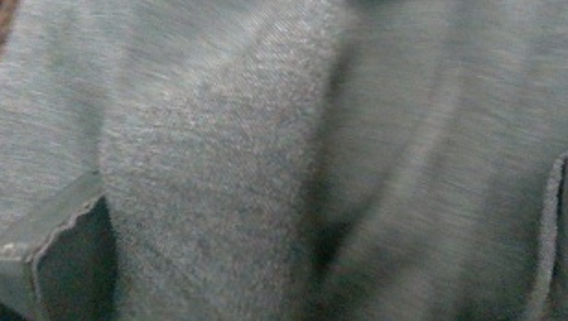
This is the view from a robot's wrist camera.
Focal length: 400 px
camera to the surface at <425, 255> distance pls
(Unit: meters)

Around 0.097 m.

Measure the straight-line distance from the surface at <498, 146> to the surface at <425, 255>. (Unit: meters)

Around 0.036 m.

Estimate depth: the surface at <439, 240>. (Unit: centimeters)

Around 9.8 cm.

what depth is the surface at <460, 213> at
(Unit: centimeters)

Around 9.9 cm.

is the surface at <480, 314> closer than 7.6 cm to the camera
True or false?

False.

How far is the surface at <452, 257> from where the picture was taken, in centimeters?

Around 9.7 cm.

